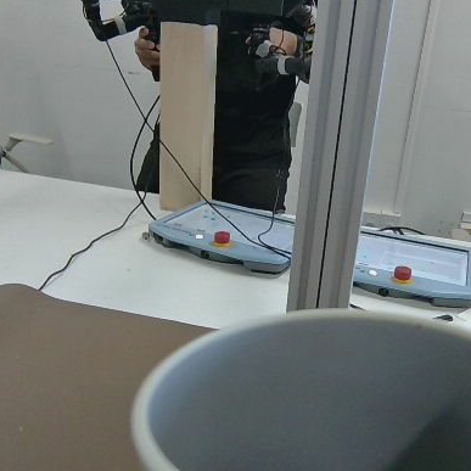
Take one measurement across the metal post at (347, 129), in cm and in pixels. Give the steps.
True size ≈ 6.0 cm
Edges: (305, 125), (374, 133)
Apparent size = √((374 − 305)² + (133 − 125)²) = 69 px
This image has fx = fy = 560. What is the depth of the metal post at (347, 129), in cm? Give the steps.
Depth = focal length × true size ÷ apparent size = 560 × 6.0 ÷ 69 = 48.7 cm
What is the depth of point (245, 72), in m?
1.472
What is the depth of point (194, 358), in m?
0.134
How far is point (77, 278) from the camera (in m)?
0.930
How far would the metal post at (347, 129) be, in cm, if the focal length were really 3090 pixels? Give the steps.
Depth = focal length × true size ÷ apparent size = 3090 × 6.0 ÷ 69 = 268.7 cm
